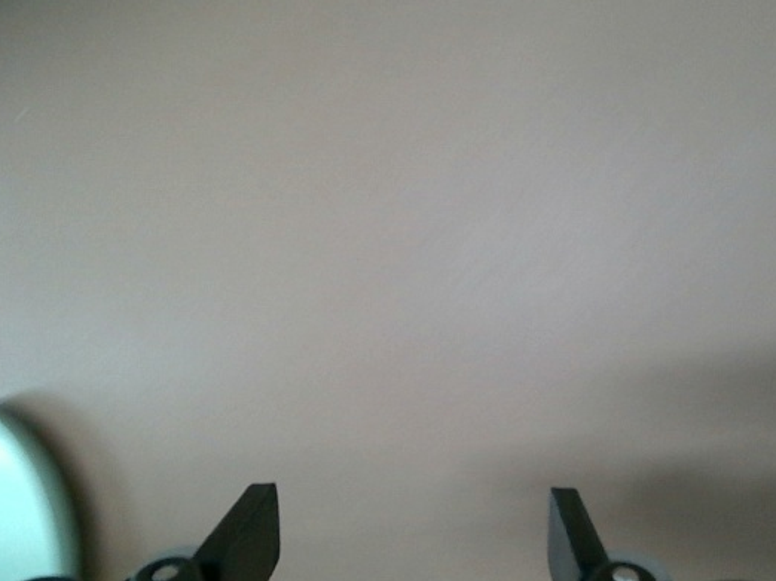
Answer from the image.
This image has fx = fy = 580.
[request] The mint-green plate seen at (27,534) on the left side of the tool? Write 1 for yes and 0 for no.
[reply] 1
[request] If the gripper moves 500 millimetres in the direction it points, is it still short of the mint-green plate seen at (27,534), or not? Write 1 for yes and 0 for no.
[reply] 0
